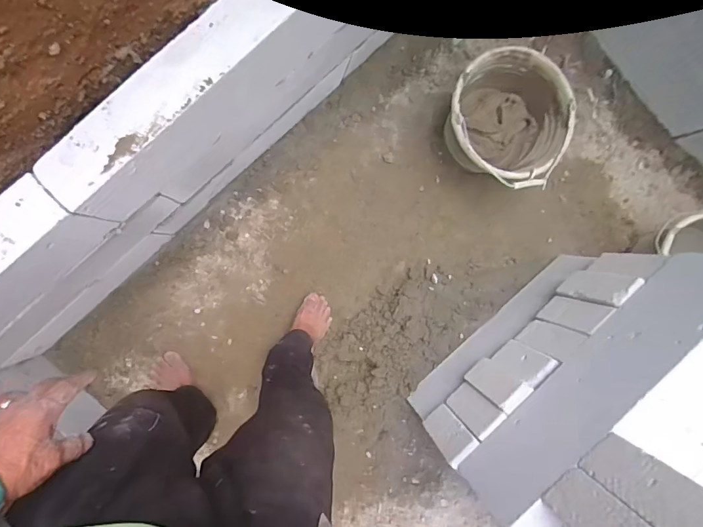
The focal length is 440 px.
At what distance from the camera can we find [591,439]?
0.730 metres

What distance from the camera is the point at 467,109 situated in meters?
1.185

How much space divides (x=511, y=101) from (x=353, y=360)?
786mm

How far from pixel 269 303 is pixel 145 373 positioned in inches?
14.56

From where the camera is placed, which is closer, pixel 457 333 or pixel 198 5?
pixel 198 5

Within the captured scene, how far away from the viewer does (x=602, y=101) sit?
4.265ft

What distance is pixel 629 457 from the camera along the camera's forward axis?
0.626m

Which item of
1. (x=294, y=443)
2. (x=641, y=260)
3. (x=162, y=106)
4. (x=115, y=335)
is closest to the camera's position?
(x=162, y=106)

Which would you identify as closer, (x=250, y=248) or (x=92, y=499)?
(x=92, y=499)

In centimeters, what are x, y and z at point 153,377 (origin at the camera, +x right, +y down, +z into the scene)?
(-51.9, 29.7, 110.2)

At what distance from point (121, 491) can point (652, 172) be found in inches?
58.58

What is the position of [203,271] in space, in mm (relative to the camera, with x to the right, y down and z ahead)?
(-395, 22, 1134)

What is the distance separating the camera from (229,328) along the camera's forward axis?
115.9 centimetres

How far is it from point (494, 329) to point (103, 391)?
1023 mm

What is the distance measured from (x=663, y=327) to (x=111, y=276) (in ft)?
3.512

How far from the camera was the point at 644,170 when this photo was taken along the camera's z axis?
132.4cm

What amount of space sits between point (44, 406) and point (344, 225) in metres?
0.874

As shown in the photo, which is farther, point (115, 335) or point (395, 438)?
point (395, 438)

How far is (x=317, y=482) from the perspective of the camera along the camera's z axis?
578 millimetres

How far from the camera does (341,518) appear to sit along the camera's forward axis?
4.016 ft

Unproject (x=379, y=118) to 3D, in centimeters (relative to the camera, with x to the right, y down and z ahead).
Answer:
(7.2, -39.4, 120.8)

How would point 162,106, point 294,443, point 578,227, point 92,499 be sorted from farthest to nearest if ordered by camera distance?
1. point 578,227
2. point 294,443
3. point 162,106
4. point 92,499

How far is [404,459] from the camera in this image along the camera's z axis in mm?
1244
